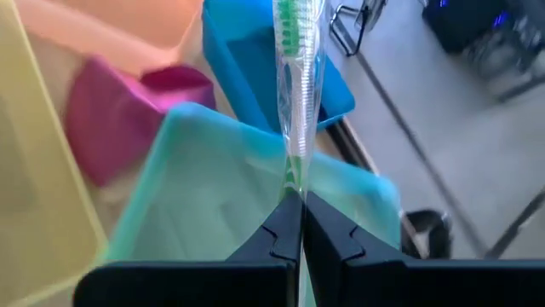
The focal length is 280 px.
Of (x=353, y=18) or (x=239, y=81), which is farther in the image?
(x=353, y=18)

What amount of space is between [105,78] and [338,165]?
239mm

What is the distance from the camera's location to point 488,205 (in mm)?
1835

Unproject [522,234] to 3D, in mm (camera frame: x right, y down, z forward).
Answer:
(1657, 553, 1860)

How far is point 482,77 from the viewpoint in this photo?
249.8 centimetres

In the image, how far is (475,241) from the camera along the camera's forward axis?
5.441ft

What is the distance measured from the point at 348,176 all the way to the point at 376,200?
0.175ft

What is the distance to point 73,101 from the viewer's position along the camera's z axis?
0.255m

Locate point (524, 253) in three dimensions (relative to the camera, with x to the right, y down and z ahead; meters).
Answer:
(1.606, 0.655, 1.792)

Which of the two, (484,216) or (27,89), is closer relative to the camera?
(27,89)

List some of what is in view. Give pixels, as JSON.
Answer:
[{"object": "green toothbrush", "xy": [296, 77]}]

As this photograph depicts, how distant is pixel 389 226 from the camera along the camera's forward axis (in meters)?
0.309

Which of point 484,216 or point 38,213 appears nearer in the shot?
point 38,213

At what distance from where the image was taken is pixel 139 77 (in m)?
0.287

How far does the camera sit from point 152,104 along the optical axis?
0.793ft

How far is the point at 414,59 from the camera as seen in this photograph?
2.131 meters

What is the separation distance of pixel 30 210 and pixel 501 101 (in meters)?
3.185

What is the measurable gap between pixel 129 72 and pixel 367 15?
1.697 m
